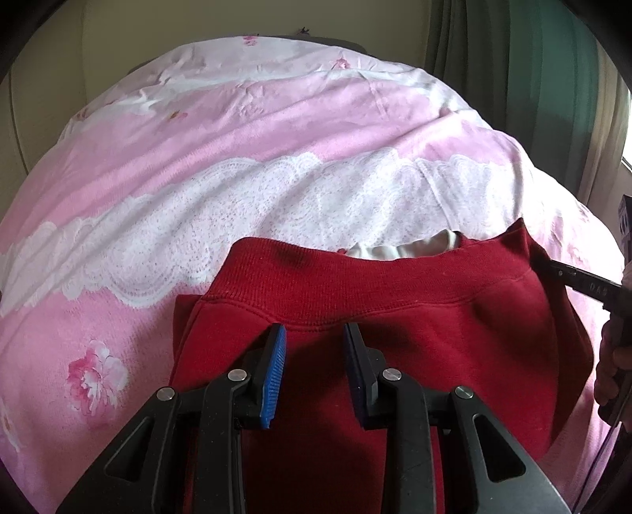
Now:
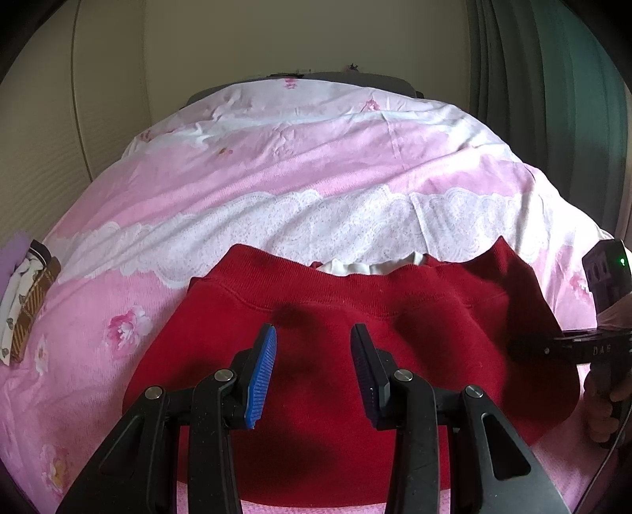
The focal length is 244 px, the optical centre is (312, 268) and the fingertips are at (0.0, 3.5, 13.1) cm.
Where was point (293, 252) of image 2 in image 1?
[300, 235]
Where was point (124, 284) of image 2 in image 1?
[72, 311]
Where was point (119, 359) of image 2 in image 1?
[100, 429]
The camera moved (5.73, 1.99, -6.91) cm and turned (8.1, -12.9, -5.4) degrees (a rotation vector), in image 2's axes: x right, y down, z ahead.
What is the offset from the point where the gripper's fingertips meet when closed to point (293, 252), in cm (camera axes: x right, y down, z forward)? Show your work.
In image 1: (300, 235)
Lens distortion: small
Corrected for the turn = (300, 235) rotated by (-8.1, 12.9, 5.4) degrees = (357, 271)
Shift in x = 357 − 293 = 64 px
Pixels from centre = 357 − 312 = 45 px
Depth = (focal length × move right − pixels from centre × move ahead) / shift = (244 × 5.73 − 45 × (-6.91)) / 64 = (1398.12 − (-310.95)) / 64 = 1709.07 / 64 = 26.7 cm
Right of the camera = (x − centre x) × depth / focal length = (293 − 312) × 26.7 / 244 = -2.1 cm
Down from the camera = (y − centre y) × depth / focal length = (252 − 268) × 26.7 / 244 = -1.8 cm
From the fingertips = (right, down, depth) − fingertips = (-2.1, -1.8, 26.7) − (0.0, 3.5, 13.1) = (-2.1, -5.3, 13.6) cm
Between the fingers? no
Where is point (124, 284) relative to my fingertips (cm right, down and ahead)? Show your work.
In image 1: (72, 311)
Lens distortion: large, but it has little effect on this depth
Corrected for the turn = (72, 311) rotated by (-8.1, 12.9, 5.4) degrees = (154, 320)
Shift in y = 320 − 284 = 36 px
Pixels from centre = 320 − 268 = 52 px
Depth = (focal length × move down − pixels from centre × move ahead) / shift = (244 × 1.99 − 52 × (-6.91)) / 36 = (485.56 − (-359.32)) / 36 = 844.88 / 36 = 23.5 cm
Right of the camera ≈ -23.4 cm
Down from the camera ≈ 2.0 cm
From the fingertips = (right, down, depth) − fingertips = (-23.4, 2.0, 23.5) − (0.0, 3.5, 13.1) = (-23.4, -1.5, 10.4) cm
Between the fingers? no
